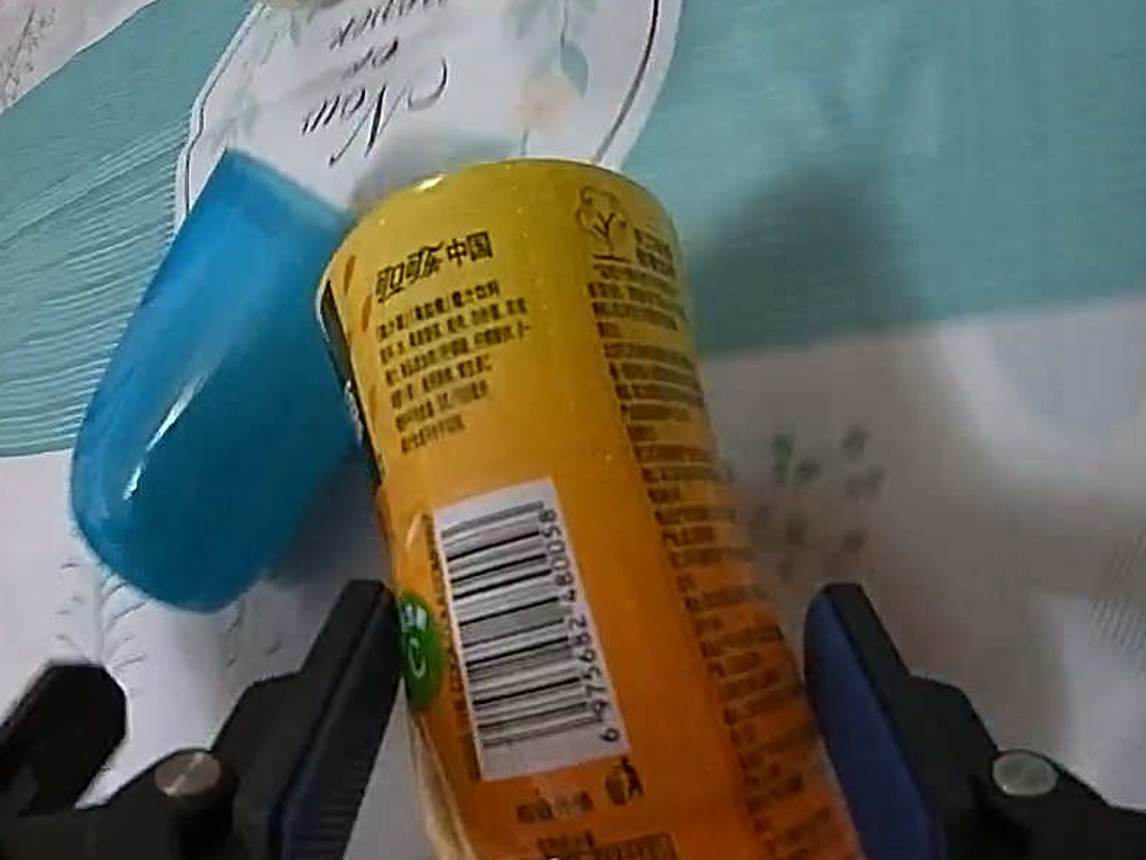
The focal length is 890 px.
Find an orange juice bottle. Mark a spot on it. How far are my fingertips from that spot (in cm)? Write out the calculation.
Where the fingertips would meet: pixel (610, 613), depth ≈ 12.9 cm
Orange juice bottle: pixel (599, 616), depth ≈ 9.6 cm
Ahead = object depth - fingertip depth = 9.6 - 12.9 = -3.3 cm
Right of the fingertips ≈ -0.1 cm
Down from the fingertips ≈ -0.9 cm
Total distance = sqrt(ahead^2 + right^2 + down^2) = sqrt((-3.3)^2 + (-0.1)^2 + (-0.9)^2) = 3.4 cm
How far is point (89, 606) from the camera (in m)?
0.264
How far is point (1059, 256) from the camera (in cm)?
15.7
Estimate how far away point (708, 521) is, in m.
0.107
